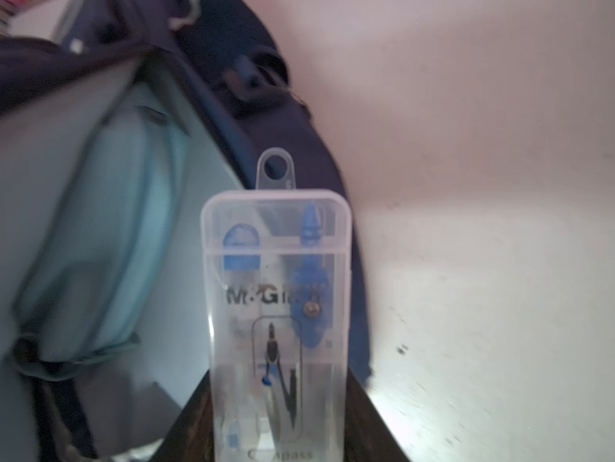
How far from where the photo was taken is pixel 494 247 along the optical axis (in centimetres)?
20.8

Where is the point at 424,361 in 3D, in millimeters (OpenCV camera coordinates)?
(91, 96, 215)

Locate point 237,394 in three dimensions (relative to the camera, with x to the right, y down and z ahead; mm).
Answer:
(-24, 50, 85)

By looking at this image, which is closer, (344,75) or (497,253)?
(497,253)

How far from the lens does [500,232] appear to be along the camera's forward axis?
20.8 centimetres

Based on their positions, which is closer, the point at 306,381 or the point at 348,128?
the point at 306,381

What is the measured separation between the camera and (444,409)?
20.9 cm

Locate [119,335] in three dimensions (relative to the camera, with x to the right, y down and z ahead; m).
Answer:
(-0.160, 0.083, 0.211)

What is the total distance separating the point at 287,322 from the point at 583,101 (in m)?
0.254

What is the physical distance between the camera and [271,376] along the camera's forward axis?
0.287 feet

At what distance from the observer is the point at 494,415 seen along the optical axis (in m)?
0.201

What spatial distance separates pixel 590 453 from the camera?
0.611 ft

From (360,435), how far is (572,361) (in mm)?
208

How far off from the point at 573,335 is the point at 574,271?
0.129 feet

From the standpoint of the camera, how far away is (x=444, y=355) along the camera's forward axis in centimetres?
21.2

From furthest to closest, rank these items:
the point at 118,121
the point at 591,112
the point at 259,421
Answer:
the point at 591,112 → the point at 118,121 → the point at 259,421

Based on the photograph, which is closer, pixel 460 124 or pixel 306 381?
pixel 306 381

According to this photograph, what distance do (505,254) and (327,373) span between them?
18.3cm

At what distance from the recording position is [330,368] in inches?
3.58

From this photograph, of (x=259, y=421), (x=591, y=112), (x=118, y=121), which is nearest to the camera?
(x=259, y=421)

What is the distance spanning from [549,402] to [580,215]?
0.120 meters

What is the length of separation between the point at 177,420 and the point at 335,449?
0.053 meters

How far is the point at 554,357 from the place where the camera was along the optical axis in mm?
194
